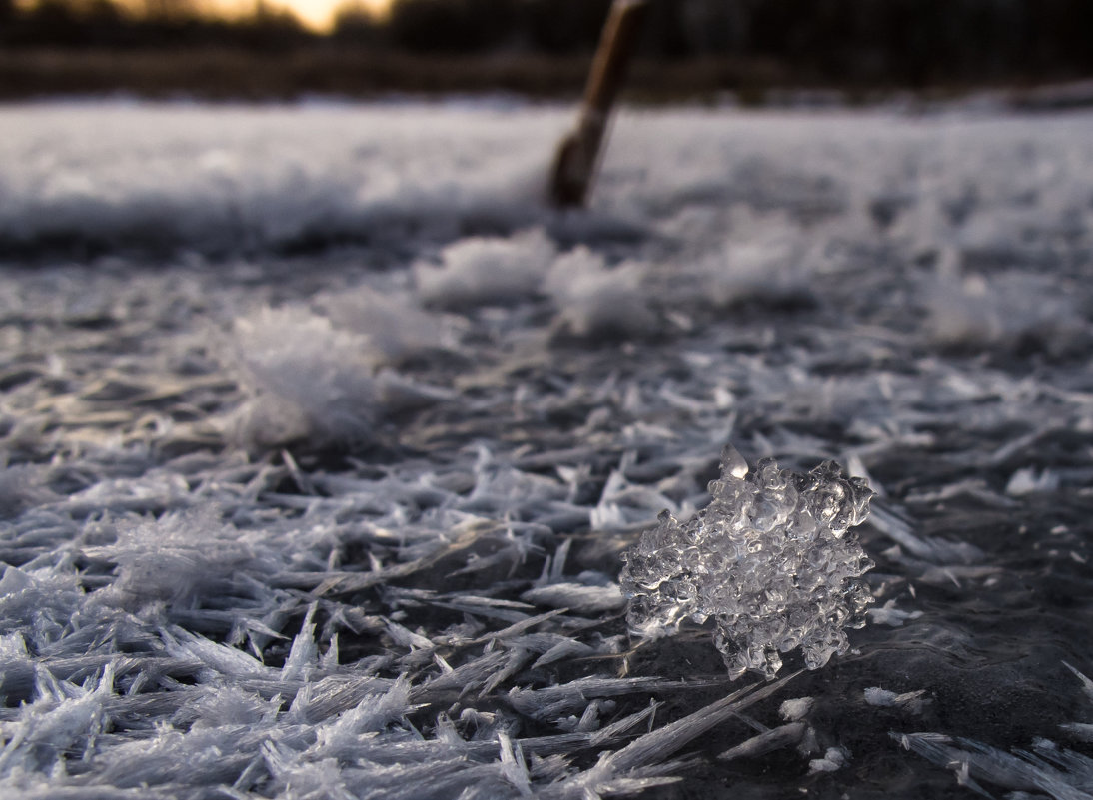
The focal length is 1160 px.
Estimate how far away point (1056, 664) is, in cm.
21.6
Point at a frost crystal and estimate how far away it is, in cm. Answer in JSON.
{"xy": [758, 566], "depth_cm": 20.9}
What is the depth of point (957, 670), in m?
0.214
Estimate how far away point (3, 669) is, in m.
0.208
